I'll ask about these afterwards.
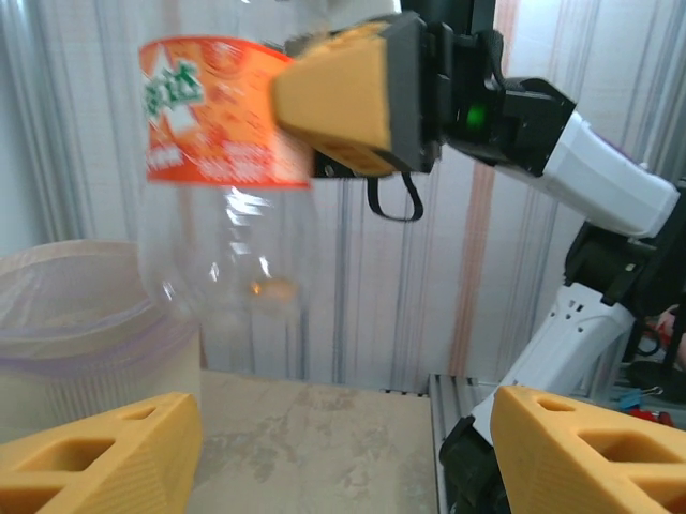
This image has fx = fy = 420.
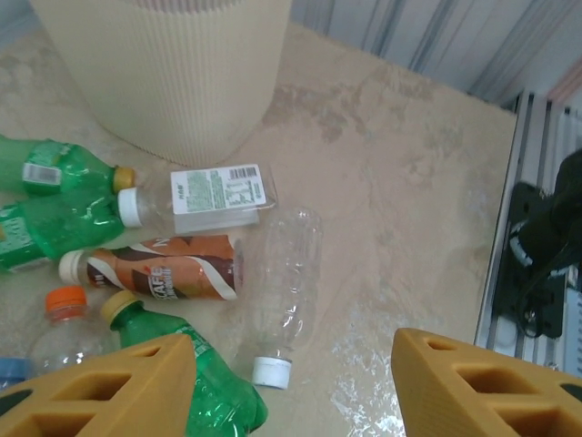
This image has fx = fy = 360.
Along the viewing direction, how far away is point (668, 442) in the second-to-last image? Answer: Seen from the camera, point (668, 442) in the second-to-last image lies at a depth of 65 millimetres.
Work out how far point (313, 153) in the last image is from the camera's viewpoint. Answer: The camera sees point (313, 153) in the last image at a depth of 461 millimetres.
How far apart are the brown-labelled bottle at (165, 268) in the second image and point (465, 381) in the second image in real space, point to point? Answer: The vector from the brown-labelled bottle at (165, 268) in the second image to point (465, 381) in the second image has a length of 276 millimetres.
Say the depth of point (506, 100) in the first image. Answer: Along the camera's viewing axis, point (506, 100) in the first image is 264 millimetres out.
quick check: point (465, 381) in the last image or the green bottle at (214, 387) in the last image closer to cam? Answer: Between point (465, 381) in the last image and the green bottle at (214, 387) in the last image, the one that comes first in depth is point (465, 381) in the last image.
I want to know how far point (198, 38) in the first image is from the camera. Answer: In camera coordinates, point (198, 38) in the first image has a depth of 115 millimetres.
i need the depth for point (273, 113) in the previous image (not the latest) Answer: The distance from the camera to point (273, 113) in the previous image (not the latest) is 129 millimetres.
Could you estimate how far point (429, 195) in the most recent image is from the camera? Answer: Point (429, 195) in the most recent image sits 451 millimetres from the camera.
